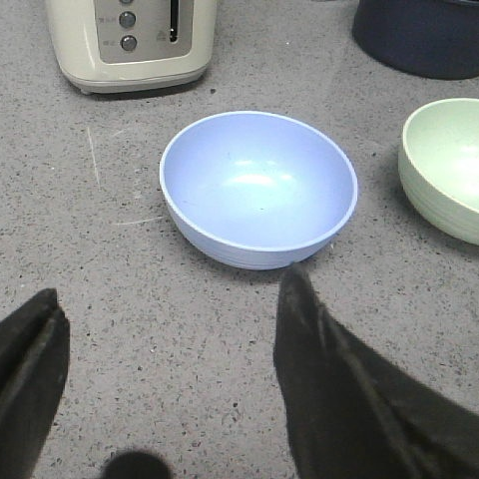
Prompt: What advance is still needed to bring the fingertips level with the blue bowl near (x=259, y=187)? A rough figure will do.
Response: about 11 inches

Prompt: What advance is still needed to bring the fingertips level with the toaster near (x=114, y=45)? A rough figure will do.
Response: about 14 inches

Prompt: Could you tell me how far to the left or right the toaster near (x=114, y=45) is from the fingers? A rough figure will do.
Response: 2 inches left

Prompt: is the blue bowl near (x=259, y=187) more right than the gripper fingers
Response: yes

